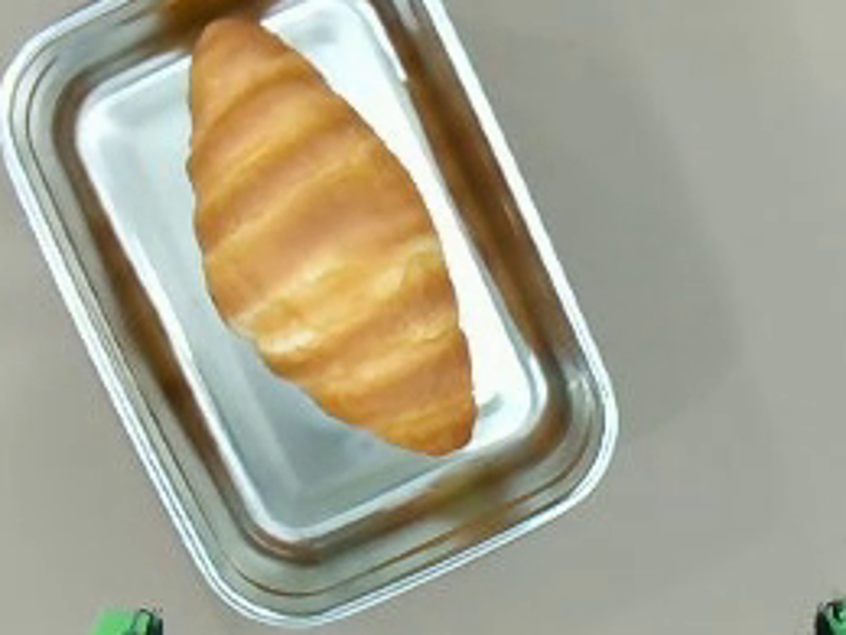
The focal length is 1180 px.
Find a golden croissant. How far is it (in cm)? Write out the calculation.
Position in the image: (317, 239)
Endpoints: (264, 32), (367, 429)
Apparent span = sqrt((367 - 264)**2 + (429 - 32)**2) = 410 px
Actual span ~ 12.2 cm
Depth = focal length * actual span / apparent span = 1180 * 12.2 / 410 = 35.1 cm
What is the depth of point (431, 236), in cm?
33.8
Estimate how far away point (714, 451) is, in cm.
39.1
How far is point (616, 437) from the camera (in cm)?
38.9
